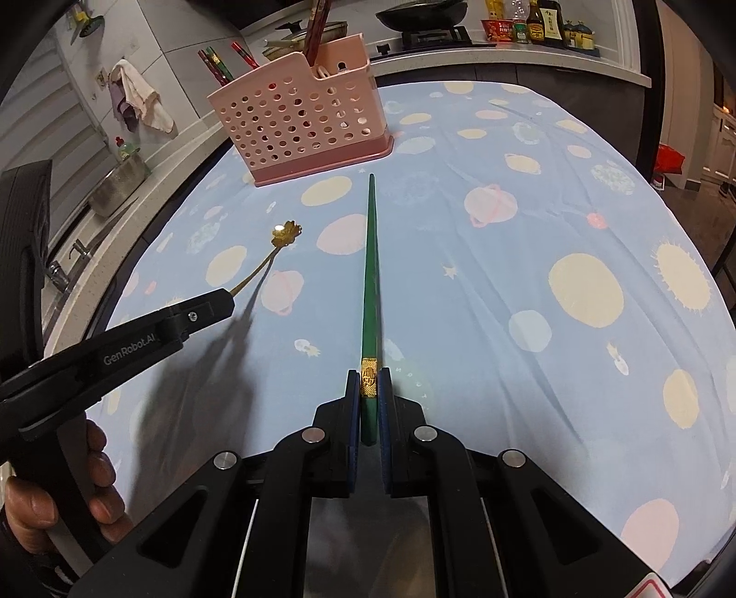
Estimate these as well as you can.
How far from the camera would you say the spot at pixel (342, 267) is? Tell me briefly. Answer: The depth of the spot at pixel (342, 267) is 0.193 m.
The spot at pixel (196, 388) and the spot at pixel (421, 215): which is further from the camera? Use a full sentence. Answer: In terms of distance to the camera, between the spot at pixel (196, 388) and the spot at pixel (421, 215) the larger belongs to the spot at pixel (421, 215).
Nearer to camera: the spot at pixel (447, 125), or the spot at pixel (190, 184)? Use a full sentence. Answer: Measured from the camera, the closer of the spot at pixel (447, 125) and the spot at pixel (190, 184) is the spot at pixel (447, 125).
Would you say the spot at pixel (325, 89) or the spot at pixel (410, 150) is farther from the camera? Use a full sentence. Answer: Between the spot at pixel (325, 89) and the spot at pixel (410, 150), the greater distance from the camera belongs to the spot at pixel (410, 150).
